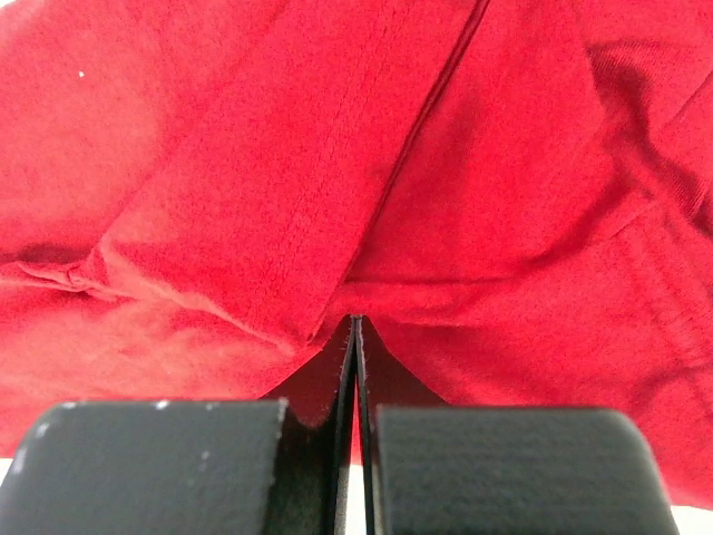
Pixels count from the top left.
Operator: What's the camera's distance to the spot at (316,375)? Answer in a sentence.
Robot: Seen from the camera, the spot at (316,375) lies at a depth of 9.4 centimeters.
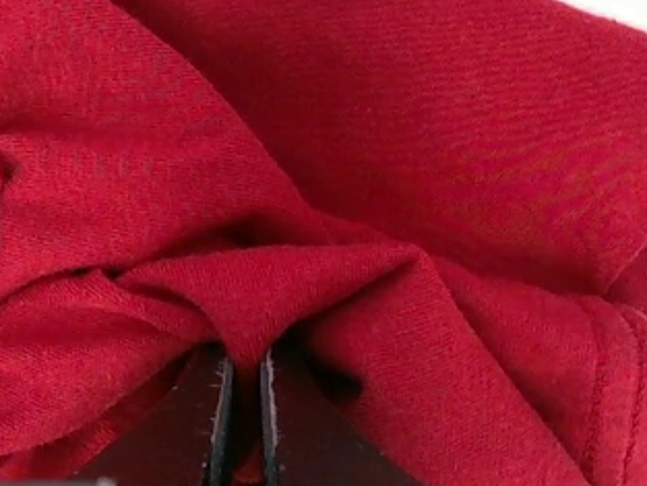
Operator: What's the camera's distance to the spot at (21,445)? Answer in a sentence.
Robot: Seen from the camera, the spot at (21,445) lies at a depth of 13.2 centimeters.
